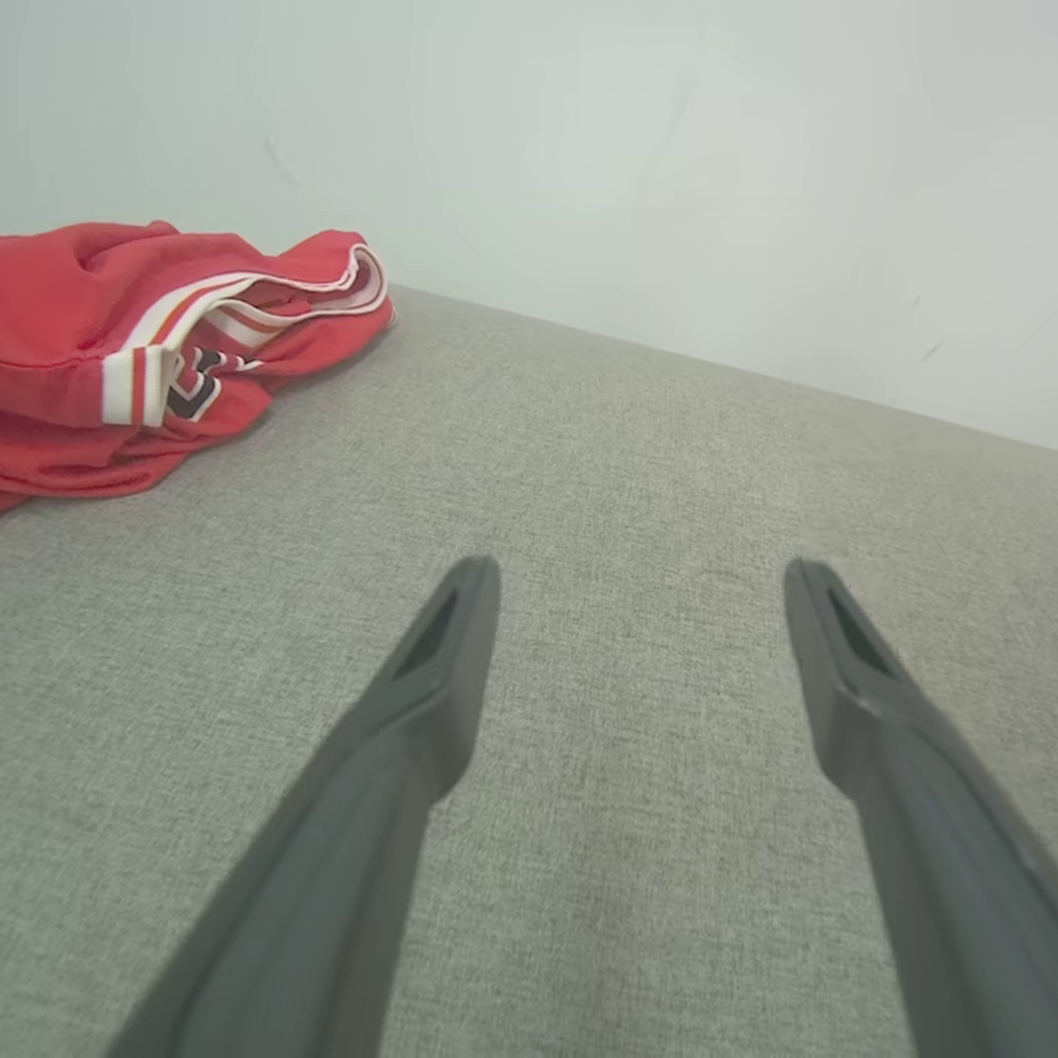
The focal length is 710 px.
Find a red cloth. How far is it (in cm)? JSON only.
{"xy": [102, 340], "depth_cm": 21.9}
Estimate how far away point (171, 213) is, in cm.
59.8
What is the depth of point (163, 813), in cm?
16.4
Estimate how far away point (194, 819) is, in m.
0.165
